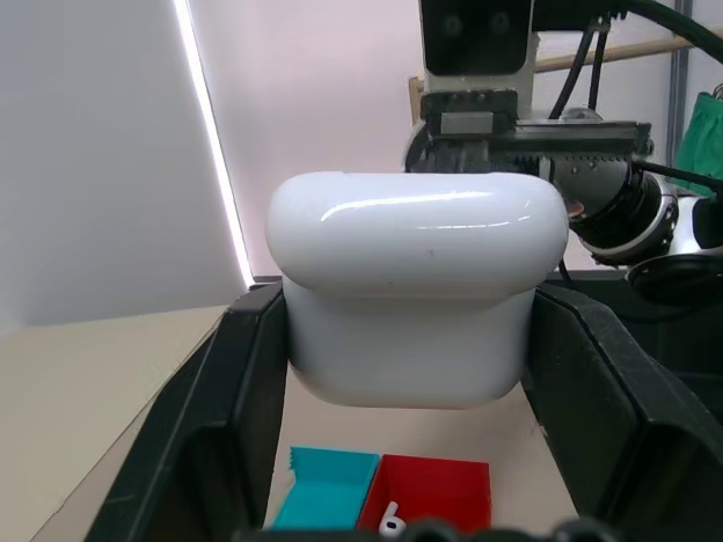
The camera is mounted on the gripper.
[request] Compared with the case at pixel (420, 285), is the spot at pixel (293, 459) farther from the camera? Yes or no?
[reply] yes
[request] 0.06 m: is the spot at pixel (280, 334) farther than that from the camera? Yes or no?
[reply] yes
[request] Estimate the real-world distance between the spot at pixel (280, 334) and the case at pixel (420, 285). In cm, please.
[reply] About 3.0 cm, straight-line.
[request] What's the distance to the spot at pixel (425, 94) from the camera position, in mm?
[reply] Approximately 168 mm.
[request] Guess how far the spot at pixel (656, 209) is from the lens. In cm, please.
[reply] 28.5 cm or so.
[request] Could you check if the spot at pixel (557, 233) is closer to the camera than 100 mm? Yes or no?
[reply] yes
